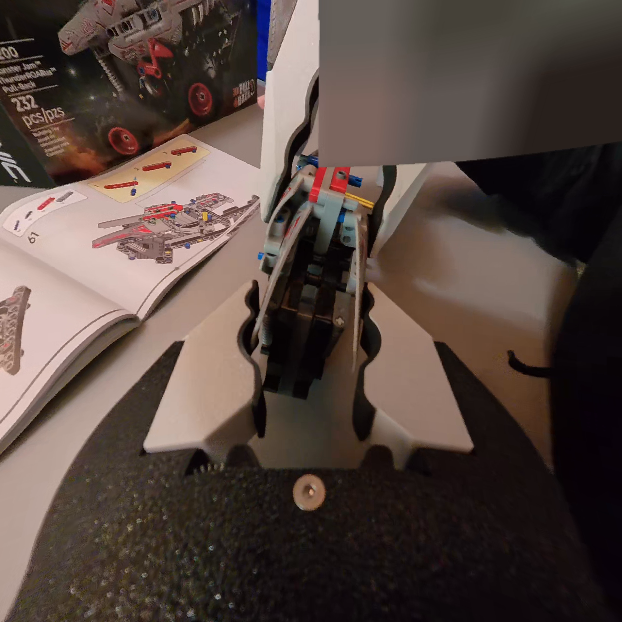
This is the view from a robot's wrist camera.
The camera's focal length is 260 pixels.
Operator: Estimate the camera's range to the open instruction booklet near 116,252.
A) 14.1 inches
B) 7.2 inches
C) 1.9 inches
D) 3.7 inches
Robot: B
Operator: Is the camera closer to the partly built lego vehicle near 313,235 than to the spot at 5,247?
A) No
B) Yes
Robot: B
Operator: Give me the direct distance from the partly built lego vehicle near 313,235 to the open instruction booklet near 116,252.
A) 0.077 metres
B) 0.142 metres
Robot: B
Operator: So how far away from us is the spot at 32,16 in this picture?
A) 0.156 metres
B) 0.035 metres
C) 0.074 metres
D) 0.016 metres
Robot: A
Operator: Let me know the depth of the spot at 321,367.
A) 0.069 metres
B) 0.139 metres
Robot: B
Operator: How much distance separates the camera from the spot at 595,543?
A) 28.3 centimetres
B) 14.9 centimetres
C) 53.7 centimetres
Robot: B
